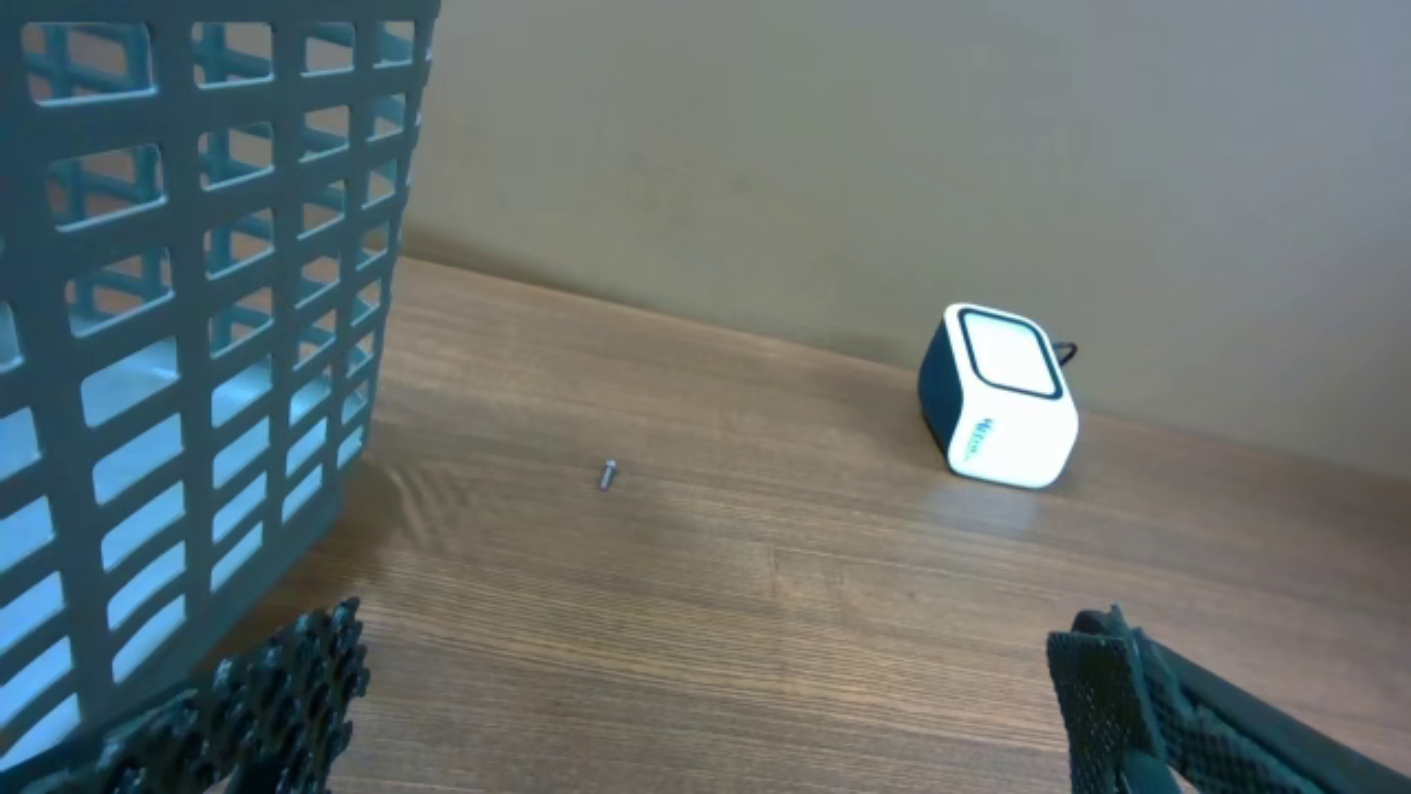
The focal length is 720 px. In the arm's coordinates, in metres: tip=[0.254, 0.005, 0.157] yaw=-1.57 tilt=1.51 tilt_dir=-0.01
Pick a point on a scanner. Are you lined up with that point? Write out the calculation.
Scanner: pixel (997, 393)
Going straight down, the gripper lands: below the picture
Offset right in the picture ≈ 0.231 m
Offset up in the picture ≈ 0.365 m
Picture right, in the arm's axes = (cos(yaw), sin(yaw)) = (cos(-1.57), sin(-1.57)) = (0.001, -1.000)
Picture up, in the arm's axes = (-sin(yaw), cos(yaw)) = (1.000, 0.001)
Move = offset right × picture right + offset up × picture up = 0.231 × (0.001, -1.000) + 0.365 × (1.000, 0.001) = (0.365, -0.231) m
Target = tip + move = (0.254, 0.005) + (0.365, -0.231) = (0.619, -0.226) m
Distance to move = √(0.365² + (-0.231)²) = 0.432 m
Lined up (within 0.02 m)? 0.432 ≥ 0.02, so no
